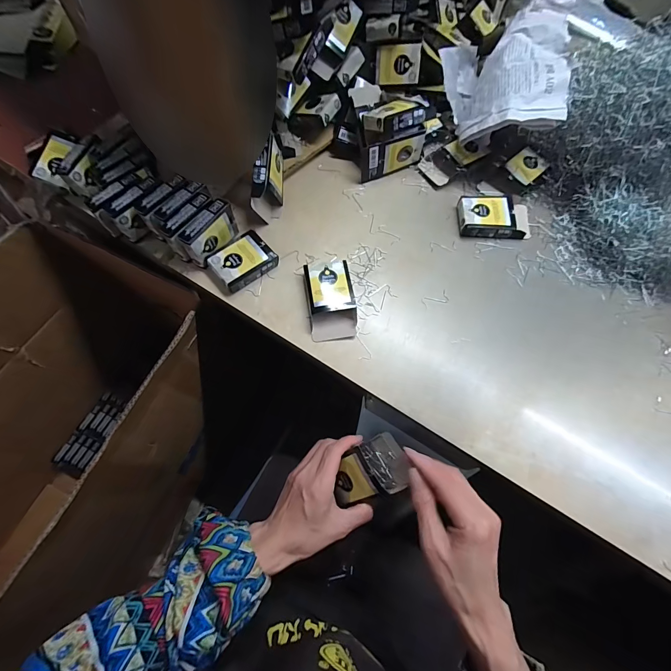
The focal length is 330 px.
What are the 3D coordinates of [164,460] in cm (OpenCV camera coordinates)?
(-28.0, 20.4, 54.1)

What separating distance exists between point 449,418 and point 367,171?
1.174ft

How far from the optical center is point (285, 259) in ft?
1.45

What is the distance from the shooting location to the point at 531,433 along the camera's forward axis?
368 mm

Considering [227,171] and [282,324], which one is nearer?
[282,324]

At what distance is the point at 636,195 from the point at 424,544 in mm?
482

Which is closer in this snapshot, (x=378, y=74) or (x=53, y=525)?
(x=53, y=525)

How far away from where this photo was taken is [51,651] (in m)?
0.27

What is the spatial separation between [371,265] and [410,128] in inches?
7.79

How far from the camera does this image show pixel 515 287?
0.44 meters

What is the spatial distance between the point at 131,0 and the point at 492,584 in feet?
2.27

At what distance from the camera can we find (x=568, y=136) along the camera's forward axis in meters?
0.45

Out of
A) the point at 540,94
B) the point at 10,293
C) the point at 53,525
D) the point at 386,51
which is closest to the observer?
the point at 53,525

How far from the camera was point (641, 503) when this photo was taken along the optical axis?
0.34 meters

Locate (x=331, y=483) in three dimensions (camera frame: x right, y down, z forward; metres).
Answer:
(-0.004, 0.151, 0.337)

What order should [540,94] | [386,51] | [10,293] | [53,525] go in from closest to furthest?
[53,525] < [540,94] < [386,51] < [10,293]

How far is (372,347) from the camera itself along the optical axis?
1.325 ft

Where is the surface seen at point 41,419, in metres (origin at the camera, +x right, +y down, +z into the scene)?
(-0.626, 0.180, 0.707)

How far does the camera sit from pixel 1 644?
0.37 m

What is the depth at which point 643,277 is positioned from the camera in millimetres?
437

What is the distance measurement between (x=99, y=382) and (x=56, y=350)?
0.14 metres

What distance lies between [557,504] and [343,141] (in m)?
0.55

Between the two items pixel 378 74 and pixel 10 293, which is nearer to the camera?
pixel 378 74
